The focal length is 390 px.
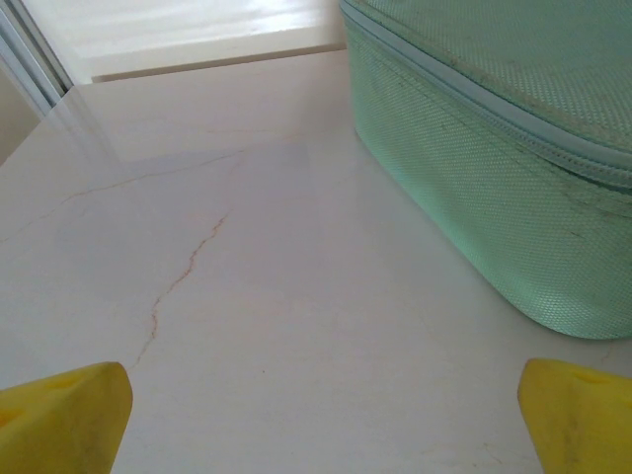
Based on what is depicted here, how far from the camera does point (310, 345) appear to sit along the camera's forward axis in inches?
6.89

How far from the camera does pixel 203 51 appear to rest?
16.75 inches

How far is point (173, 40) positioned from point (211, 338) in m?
0.36

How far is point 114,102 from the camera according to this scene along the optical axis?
0.38m

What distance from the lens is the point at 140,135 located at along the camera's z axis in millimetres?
327

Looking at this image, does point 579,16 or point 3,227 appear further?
point 3,227

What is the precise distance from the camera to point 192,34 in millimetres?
411

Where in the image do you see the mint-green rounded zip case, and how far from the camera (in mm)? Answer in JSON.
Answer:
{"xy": [494, 178], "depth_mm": 146}

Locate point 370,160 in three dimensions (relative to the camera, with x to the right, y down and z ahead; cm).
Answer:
(3.6, -5.1, 26.1)

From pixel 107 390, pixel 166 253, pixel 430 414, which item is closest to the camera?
pixel 107 390

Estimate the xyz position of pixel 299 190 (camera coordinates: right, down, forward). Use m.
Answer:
(-0.011, -0.030, 0.250)

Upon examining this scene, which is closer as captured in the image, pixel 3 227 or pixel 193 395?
pixel 193 395

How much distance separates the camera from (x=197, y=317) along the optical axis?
0.19 meters

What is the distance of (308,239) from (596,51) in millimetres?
150

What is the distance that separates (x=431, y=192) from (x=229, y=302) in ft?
0.38

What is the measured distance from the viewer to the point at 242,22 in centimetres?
40.2

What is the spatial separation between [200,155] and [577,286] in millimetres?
252

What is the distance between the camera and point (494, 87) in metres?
0.13

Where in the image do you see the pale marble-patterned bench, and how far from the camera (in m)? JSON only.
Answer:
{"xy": [246, 297], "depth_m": 0.198}
